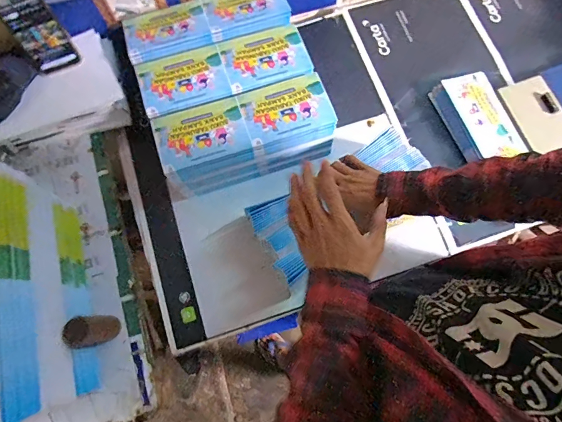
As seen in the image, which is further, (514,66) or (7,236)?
(514,66)

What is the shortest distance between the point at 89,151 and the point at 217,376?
1.032m

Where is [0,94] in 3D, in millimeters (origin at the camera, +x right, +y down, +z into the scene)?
(-507, -211, 644)

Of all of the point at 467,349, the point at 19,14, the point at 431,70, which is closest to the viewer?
the point at 467,349

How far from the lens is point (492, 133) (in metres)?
0.733

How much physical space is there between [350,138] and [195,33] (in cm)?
36.6

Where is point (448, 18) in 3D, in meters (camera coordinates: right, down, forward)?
(0.398, -0.457, 0.846)

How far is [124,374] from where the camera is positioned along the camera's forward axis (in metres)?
0.613

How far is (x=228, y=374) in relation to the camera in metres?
1.388

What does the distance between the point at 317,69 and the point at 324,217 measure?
51.8 centimetres

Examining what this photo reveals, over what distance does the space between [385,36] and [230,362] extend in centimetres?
123.1

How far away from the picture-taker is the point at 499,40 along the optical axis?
0.830m

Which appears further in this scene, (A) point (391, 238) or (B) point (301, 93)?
(A) point (391, 238)

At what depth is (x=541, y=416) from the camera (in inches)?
7.80

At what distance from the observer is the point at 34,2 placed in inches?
23.38

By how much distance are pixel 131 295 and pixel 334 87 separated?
0.595 meters

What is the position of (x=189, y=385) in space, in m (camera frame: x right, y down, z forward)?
(-0.351, 0.674, 1.372)

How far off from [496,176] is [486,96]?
0.409 meters

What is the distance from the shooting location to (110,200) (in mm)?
693

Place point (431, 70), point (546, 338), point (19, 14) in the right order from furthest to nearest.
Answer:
point (431, 70) > point (19, 14) > point (546, 338)

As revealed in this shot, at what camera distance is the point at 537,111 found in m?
0.763

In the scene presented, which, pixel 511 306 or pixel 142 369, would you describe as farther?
pixel 142 369

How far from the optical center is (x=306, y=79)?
0.641 m
